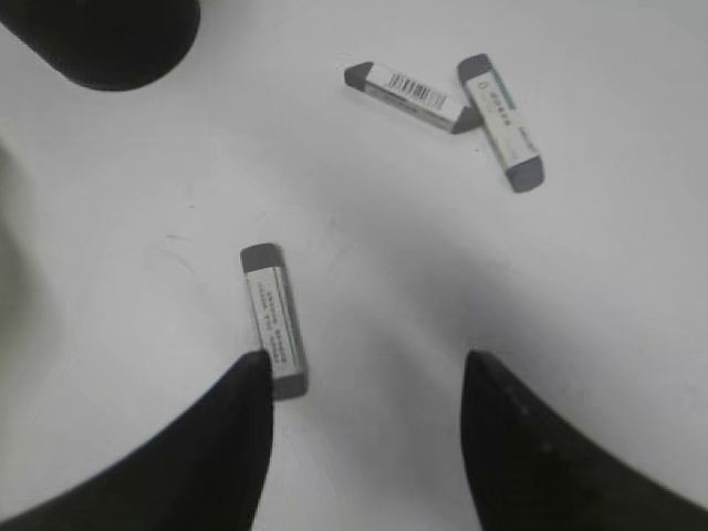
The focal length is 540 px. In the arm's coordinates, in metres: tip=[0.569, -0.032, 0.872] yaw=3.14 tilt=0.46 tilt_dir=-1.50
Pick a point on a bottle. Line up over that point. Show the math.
Bottle: at (108, 44)
Going straight down, the gripper lands at: (371, 352)
Error right in the image ~ -0.109 m
Error up in the image ~ 0.127 m
Image right, in the arm's axes = (cos(yaw), sin(yaw)) = (cos(3.14), sin(3.14)) = (-1.000, 0.002)
Image up, in the arm's axes = (-sin(yaw), cos(yaw)) = (-0.002, -1.000)
Move = error right * image right + error up * image up = -0.109 * (-1.000, 0.002) + 0.127 * (-0.002, -1.000) = (0.109, -0.127) m
New position = tip + move = (0.569, -0.032) + (0.109, -0.127) = (0.678, -0.159) m
Length of the move = sqrt(0.109**2 + (-0.127)**2) = 0.167 m
Already lined up (within 0.02 m)? 0.167 >= 0.02, so no
